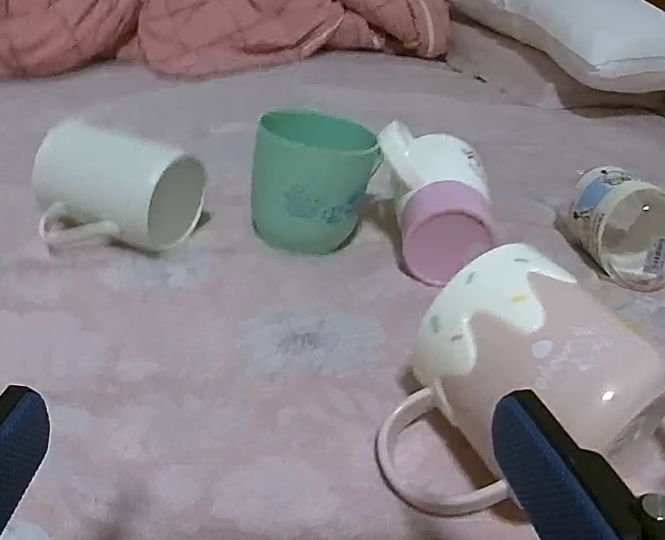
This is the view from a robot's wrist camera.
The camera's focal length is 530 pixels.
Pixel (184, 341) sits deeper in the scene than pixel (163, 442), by 65 mm.
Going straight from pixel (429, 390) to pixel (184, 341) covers 131 mm.
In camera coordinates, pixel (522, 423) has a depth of 99 mm.
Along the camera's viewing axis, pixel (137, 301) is 296 mm out.
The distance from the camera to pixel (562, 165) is 612 mm.
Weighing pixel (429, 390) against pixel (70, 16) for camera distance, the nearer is pixel (429, 390).
